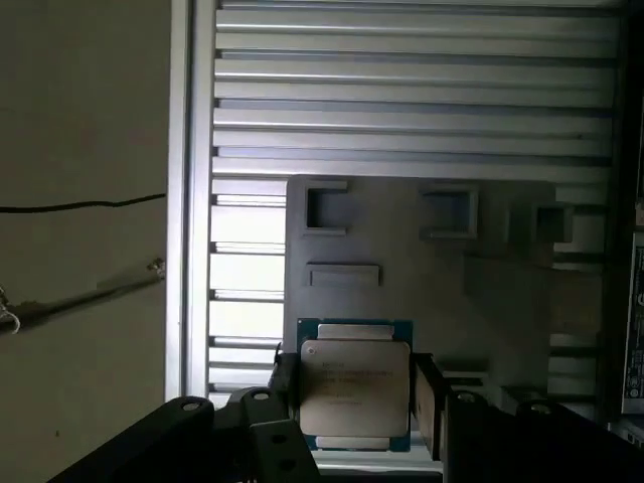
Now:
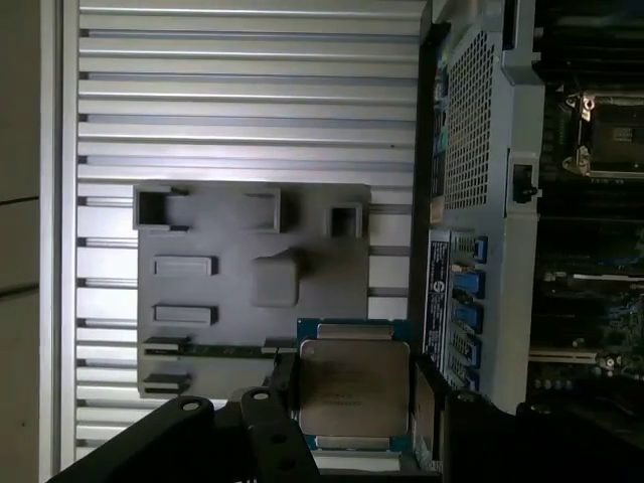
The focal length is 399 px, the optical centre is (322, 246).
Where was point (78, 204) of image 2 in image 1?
[212, 204]
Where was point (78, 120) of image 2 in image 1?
[213, 106]
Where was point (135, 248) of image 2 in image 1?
[281, 254]
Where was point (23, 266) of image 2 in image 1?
[57, 269]
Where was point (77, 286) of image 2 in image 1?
[210, 298]
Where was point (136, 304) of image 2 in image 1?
[282, 320]
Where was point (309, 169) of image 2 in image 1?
[484, 164]
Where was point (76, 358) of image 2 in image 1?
[208, 382]
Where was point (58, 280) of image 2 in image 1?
[186, 291]
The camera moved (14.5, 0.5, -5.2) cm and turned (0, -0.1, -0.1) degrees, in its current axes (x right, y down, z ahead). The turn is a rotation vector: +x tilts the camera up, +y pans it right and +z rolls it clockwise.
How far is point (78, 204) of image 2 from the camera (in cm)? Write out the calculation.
Same point in image 1: (212, 204)
Lens distortion: small
With the camera's turn undone = (212, 204) rotated by (0, 0.1, 0.1) degrees = (213, 204)
Disparity in x = 213 − 78 = 135 px
Pixels from centre = 213 − 322 = -109 px
Depth = (focal length × move right − pixels from centre × move ahead) ÷ disparity = (399 × 14.5 − (-109) × (-5.2)) ÷ 135 = (5785.5 − 566.8) ÷ 135 = 5218.7 ÷ 135 = 38.7 cm
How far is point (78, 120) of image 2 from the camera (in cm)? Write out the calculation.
Same point in image 1: (213, 106)
Lens distortion: small
With the camera's turn undone = (213, 106) rotated by (0, 0.1, 0.1) degrees = (214, 106)
Disparity in x = 214 − 78 = 136 px
Pixels from centre = 214 − 322 = -108 px
Depth = (focal length × move right − pixels from centre × move ahead) ÷ disparity = (399 × 14.5 − (-108) × (-5.2)) ÷ 136 = (5785.5 − 561.6) ÷ 136 = 5223.9 ÷ 136 = 38.4 cm
